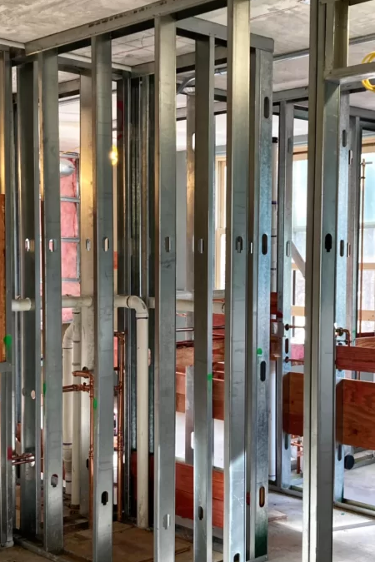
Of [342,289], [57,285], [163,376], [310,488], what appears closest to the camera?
[310,488]

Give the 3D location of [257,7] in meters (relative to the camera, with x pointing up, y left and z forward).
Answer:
(1.14, -0.29, 3.21)

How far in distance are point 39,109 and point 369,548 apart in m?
2.83

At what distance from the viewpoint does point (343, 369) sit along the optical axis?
4738mm

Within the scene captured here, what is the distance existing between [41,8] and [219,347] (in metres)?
2.07

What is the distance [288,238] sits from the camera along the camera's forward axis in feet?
16.1

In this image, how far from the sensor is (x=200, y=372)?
10.7ft

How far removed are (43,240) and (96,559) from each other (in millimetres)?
1566

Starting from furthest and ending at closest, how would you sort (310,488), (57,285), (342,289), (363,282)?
(363,282) > (342,289) > (57,285) > (310,488)

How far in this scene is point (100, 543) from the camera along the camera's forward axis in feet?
11.7

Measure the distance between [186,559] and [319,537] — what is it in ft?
4.31

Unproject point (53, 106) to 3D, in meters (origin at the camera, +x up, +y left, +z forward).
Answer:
(0.85, 0.66, 3.78)

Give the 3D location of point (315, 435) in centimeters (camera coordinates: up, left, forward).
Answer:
(-53, -44, 262)

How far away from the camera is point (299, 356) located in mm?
7324

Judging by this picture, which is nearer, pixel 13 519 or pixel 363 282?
pixel 13 519

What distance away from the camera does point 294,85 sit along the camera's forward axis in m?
4.73

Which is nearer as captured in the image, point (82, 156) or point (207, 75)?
point (207, 75)

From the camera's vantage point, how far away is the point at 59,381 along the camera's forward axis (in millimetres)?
3856

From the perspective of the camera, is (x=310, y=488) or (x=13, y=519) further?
(x=13, y=519)

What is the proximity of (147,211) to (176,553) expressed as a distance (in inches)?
72.3

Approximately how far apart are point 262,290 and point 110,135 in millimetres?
1036

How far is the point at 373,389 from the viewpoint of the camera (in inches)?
182

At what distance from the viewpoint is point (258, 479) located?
3826 millimetres
